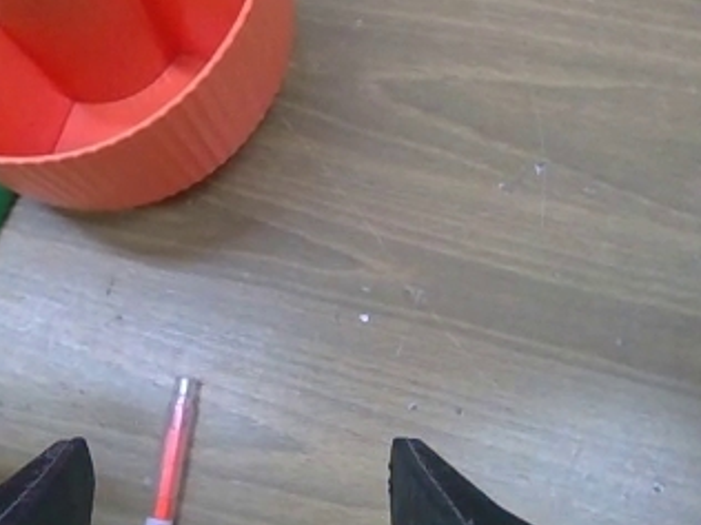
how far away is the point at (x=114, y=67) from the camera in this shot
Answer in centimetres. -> Roughly 30.8 centimetres
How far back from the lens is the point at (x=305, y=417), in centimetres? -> Roughly 32.5 centimetres
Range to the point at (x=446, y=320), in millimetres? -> Roughly 332 millimetres
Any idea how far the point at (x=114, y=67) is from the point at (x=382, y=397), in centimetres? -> Roughly 15.4 centimetres
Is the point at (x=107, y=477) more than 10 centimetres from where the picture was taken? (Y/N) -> Y
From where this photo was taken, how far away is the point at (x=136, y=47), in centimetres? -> Roughly 30.5 centimetres
